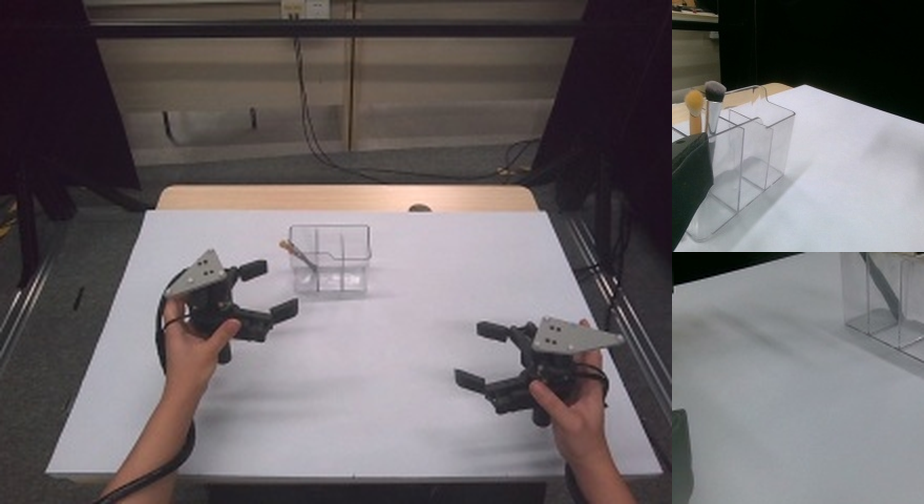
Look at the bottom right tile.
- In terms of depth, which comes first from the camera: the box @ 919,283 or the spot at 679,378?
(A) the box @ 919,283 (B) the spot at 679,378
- (A) the box @ 919,283
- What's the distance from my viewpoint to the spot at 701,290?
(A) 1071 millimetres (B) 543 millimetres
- (B) 543 millimetres
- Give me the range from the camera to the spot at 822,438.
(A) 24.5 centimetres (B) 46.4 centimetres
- (A) 24.5 centimetres
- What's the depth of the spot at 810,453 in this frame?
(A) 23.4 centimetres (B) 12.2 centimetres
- (A) 23.4 centimetres
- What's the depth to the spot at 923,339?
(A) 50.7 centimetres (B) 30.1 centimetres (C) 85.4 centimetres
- (B) 30.1 centimetres
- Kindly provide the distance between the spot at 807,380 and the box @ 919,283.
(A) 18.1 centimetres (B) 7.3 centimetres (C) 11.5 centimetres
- (C) 11.5 centimetres
